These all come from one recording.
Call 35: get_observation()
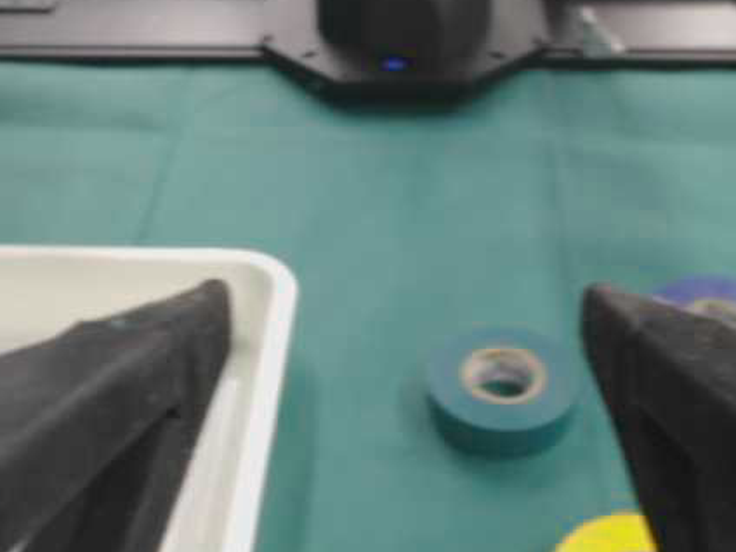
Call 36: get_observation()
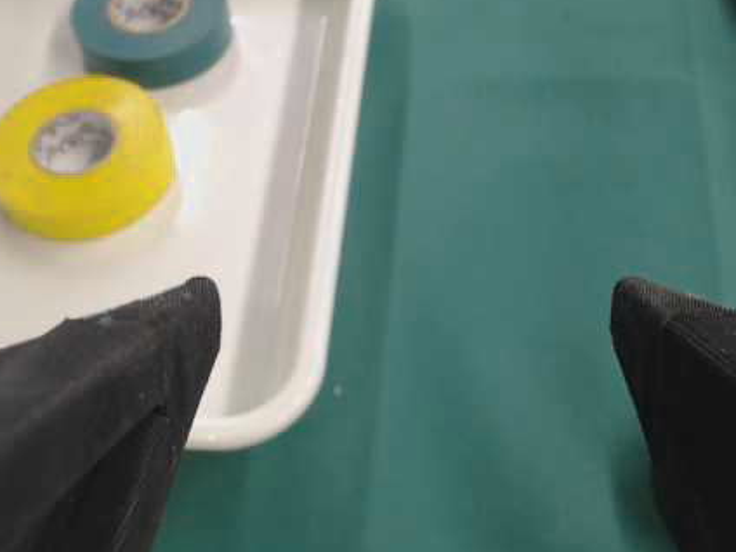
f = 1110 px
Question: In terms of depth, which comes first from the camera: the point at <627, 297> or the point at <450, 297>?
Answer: the point at <627, 297>

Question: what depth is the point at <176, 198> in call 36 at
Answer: ~0.472m

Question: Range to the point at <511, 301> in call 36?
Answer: ~0.433m

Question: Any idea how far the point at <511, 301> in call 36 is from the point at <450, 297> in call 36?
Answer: ~0.024m

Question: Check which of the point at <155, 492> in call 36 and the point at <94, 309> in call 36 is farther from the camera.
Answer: the point at <94, 309> in call 36

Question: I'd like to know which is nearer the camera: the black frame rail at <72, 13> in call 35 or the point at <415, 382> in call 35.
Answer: the point at <415, 382> in call 35

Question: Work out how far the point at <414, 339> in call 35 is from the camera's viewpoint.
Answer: ~0.572m

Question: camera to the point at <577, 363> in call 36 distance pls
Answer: ~0.415m

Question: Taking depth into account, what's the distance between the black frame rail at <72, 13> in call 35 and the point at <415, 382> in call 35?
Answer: ~0.489m

